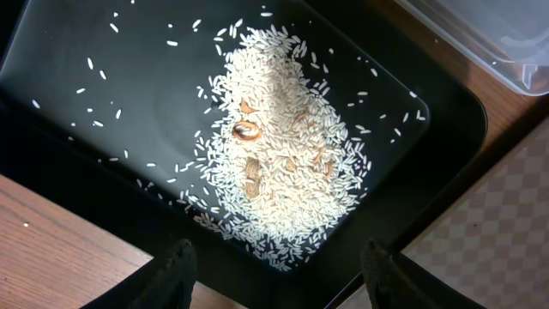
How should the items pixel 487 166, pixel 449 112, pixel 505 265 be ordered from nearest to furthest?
pixel 449 112 → pixel 487 166 → pixel 505 265

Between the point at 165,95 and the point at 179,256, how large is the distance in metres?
0.127

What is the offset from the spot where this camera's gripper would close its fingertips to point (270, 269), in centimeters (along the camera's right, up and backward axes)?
(-0.4, -5.9, -12.8)

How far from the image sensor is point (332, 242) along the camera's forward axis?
21.5 centimetres

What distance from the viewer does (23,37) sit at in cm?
16.9

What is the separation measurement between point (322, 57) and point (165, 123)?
0.362ft

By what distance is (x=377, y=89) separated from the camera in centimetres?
18.0

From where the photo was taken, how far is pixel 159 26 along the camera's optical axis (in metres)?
0.167

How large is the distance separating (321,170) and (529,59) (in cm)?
14.7

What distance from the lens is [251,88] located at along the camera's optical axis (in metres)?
0.178

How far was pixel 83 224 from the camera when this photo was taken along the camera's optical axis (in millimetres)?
215

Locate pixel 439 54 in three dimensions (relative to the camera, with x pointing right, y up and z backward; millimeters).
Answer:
(104, 64, -176)

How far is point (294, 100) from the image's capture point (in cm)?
18.0

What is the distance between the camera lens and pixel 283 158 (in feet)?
0.624

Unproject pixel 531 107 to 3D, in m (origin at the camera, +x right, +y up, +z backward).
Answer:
(0.173, 0.032, -0.188)

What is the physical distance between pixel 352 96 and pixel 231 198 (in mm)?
110

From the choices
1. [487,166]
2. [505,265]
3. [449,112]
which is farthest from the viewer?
[505,265]

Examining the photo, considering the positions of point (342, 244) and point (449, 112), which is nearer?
point (449, 112)

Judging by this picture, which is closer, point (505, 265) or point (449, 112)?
point (449, 112)

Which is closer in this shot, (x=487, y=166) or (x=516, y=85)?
(x=516, y=85)

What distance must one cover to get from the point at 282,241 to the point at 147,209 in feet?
0.335

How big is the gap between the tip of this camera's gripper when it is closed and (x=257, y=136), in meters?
0.103

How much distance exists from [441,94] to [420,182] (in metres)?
0.055

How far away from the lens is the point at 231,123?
0.185 m

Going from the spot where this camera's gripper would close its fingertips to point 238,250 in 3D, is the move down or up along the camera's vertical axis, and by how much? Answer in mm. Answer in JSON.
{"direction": "down", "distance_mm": 41}

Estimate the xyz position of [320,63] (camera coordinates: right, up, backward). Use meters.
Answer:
(0.027, 0.057, -0.175)

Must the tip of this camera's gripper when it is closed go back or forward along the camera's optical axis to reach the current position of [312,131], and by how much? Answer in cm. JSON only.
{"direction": "forward", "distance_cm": 9.1}
